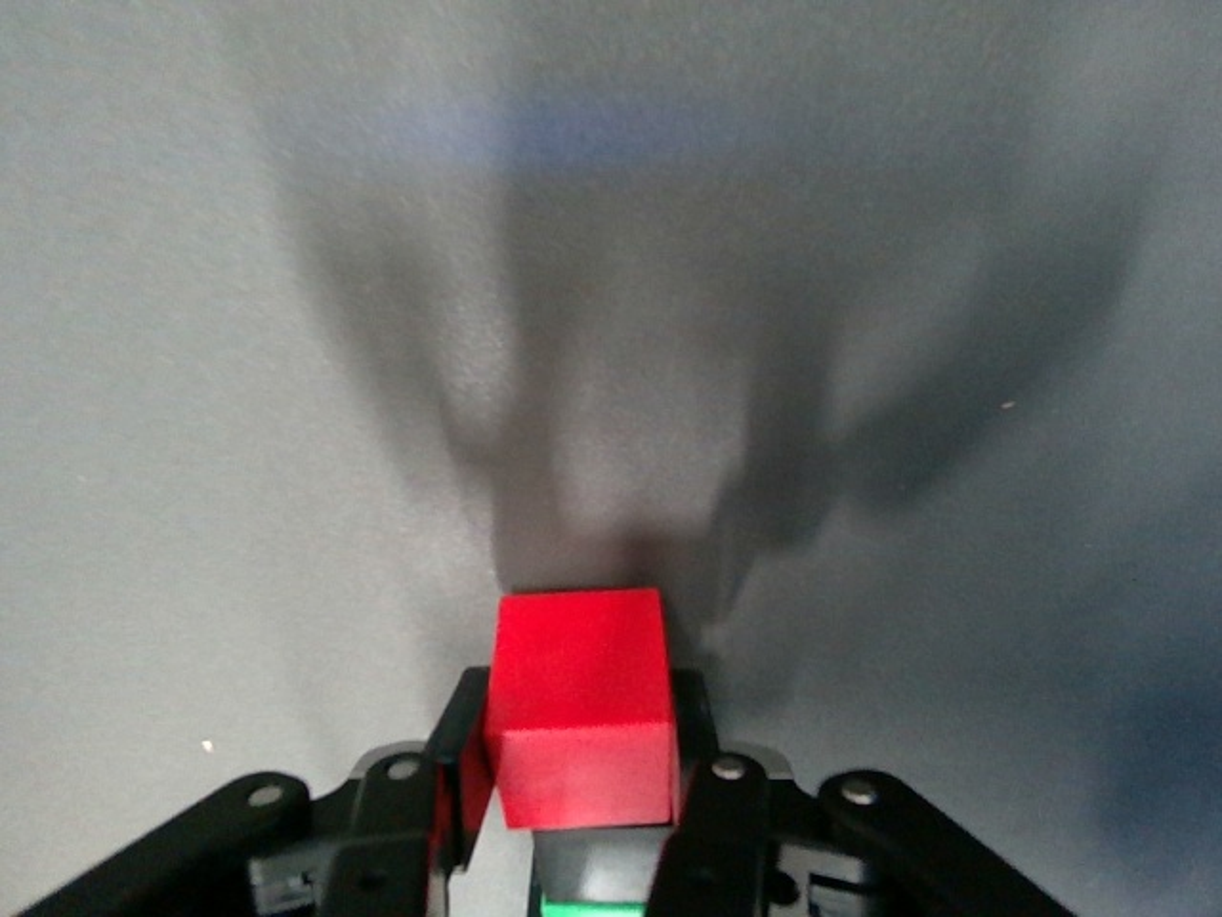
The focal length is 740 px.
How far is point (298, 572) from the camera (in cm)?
15.6
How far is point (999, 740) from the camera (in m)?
0.19
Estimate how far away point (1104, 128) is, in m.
0.11
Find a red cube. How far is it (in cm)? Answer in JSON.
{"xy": [579, 726], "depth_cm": 12.9}
